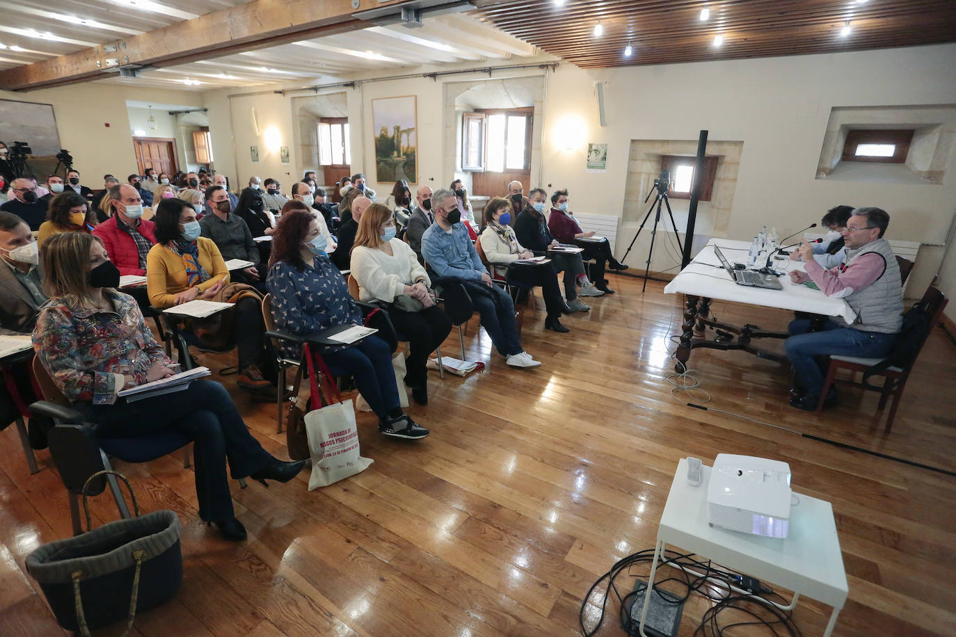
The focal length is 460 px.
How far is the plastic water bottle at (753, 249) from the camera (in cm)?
391.0
